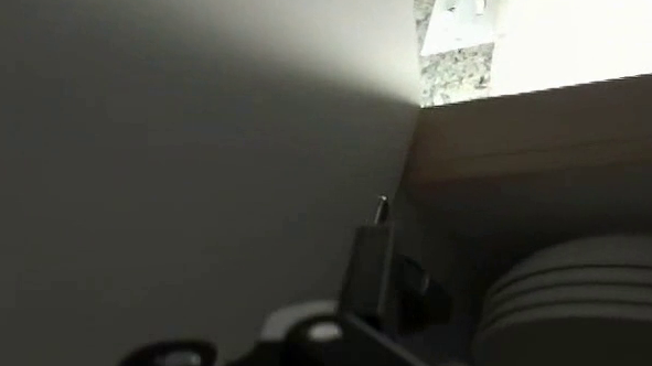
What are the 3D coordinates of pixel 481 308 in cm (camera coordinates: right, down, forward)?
(11.1, 9.0, 56.9)

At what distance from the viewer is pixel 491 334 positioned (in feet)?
1.680

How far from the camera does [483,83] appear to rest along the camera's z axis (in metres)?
0.971

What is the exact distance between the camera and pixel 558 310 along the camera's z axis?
46.2 centimetres

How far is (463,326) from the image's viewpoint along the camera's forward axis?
0.563 metres

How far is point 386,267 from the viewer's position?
5.41 inches

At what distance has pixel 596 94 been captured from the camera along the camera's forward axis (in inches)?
18.31

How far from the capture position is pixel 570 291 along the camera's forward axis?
1.515ft

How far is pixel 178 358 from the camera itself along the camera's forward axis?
11.1 centimetres

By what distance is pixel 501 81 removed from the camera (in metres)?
0.900

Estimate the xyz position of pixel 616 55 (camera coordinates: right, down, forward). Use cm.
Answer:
(30.5, -13.5, 81.7)

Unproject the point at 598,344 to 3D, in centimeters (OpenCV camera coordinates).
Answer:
(16.1, 9.6, 46.1)
